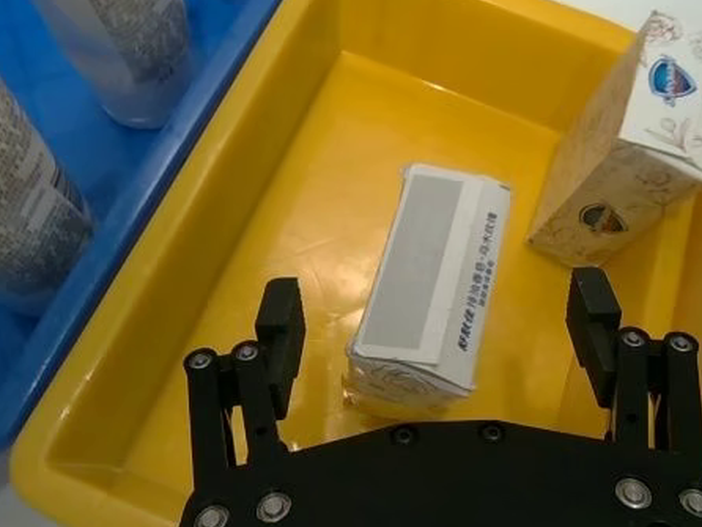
Question: depth from camera for the small yellow plastic bin located at (380, 11)
Report lengths in mm.
Answer: 275 mm

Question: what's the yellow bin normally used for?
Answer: Holding and sorting items

Question: Depth order question: does the surface at (44, 241) come after the surface at (359, 208) going away from the camera? True or false?
Answer: False

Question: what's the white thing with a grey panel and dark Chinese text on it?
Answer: It's a small printed product box.

Question: Of the surface at (616, 438) and the surface at (98, 192), which is a longer way from the camera?
Answer: The surface at (98, 192)

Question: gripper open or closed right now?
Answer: Open, fingers wide apart

